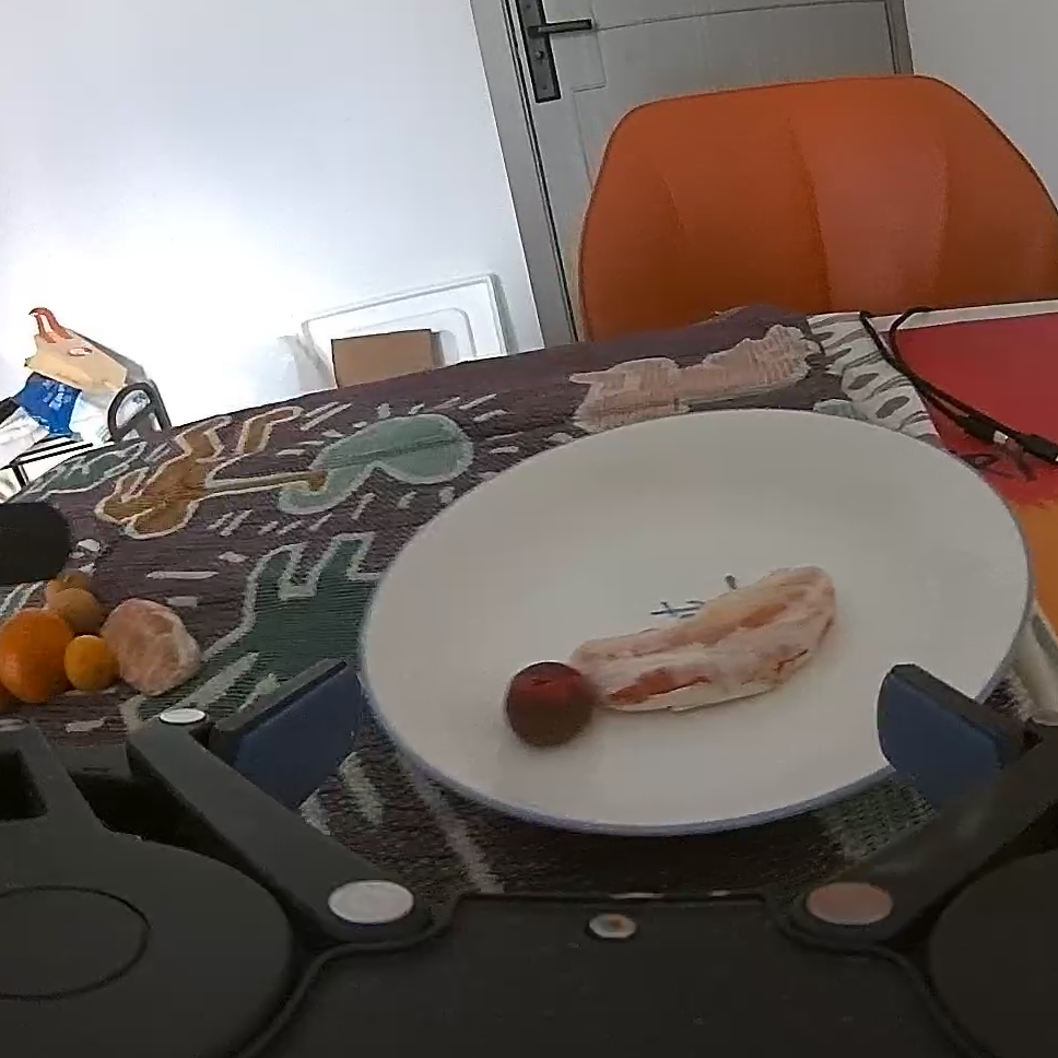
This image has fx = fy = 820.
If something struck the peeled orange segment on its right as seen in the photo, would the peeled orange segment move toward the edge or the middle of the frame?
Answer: the edge
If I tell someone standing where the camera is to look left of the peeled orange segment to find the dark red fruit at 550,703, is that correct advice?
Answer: no
